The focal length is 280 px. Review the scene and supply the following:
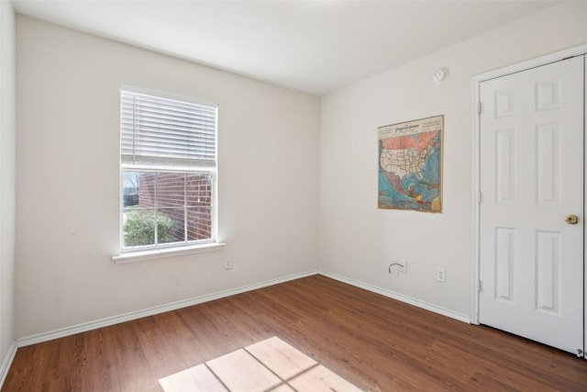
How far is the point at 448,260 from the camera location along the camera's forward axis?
9.05ft

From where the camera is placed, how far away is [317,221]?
422 cm

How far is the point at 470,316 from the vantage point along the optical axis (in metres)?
2.59

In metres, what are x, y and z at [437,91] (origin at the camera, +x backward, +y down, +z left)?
(-2.82, -1.04, -1.44)

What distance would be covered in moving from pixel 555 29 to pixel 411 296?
103 inches

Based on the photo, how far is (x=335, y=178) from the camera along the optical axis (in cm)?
395

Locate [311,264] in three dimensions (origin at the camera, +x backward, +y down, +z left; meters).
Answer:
(-4.16, 1.01, -0.26)

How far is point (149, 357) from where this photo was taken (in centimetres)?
208

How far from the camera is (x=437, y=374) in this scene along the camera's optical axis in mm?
1886

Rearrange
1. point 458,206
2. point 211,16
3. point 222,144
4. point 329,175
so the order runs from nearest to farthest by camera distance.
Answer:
1. point 211,16
2. point 458,206
3. point 222,144
4. point 329,175

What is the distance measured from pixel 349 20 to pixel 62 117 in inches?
98.8

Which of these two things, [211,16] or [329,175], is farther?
[329,175]

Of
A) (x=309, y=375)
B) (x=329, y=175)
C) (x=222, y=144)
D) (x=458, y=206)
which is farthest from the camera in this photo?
(x=329, y=175)

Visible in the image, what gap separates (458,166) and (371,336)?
5.74 feet

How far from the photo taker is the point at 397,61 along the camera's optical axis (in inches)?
119

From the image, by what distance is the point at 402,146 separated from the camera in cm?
311

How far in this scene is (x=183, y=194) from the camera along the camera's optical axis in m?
3.05

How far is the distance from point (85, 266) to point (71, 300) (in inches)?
11.3

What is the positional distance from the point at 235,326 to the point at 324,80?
9.69ft

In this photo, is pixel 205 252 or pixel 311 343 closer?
pixel 311 343

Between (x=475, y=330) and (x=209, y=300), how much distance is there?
260 cm

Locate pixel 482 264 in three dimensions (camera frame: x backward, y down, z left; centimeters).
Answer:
(-252, 61, -169)

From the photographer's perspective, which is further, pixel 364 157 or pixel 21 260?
pixel 364 157
